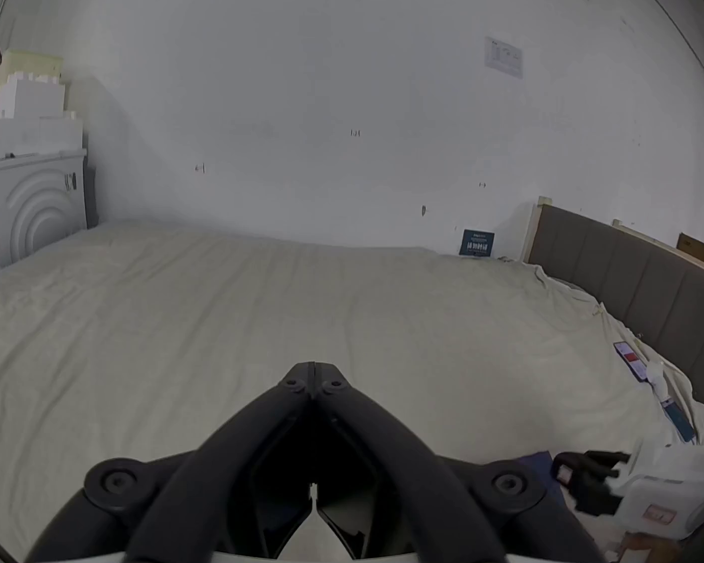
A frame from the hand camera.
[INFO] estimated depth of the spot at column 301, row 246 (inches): 41
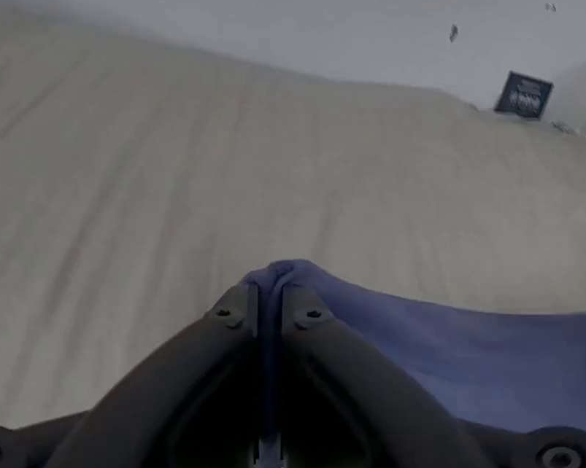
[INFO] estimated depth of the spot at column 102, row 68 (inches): 30
